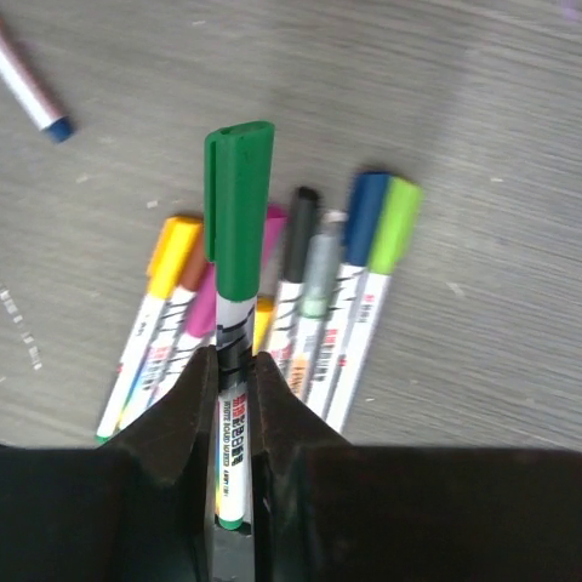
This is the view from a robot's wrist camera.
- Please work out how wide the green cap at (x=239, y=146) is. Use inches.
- About 0.5 in
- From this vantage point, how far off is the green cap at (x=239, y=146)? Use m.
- About 0.103 m
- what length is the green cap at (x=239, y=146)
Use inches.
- About 1.6 in
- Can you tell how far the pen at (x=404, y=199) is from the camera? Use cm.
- About 21.5 cm
